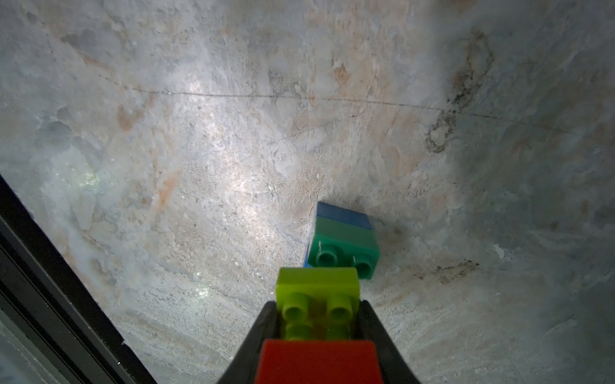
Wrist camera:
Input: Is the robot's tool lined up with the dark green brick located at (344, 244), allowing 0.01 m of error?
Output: no
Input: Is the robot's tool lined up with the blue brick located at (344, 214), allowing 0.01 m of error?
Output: no
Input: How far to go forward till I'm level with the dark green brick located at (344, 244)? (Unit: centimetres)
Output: 2.0 cm
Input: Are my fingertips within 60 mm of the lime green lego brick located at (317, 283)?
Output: yes
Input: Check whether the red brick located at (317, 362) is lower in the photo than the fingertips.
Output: yes
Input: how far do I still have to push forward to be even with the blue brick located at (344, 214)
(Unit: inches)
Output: 1.7 in
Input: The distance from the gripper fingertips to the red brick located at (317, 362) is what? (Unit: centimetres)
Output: 4.1 cm
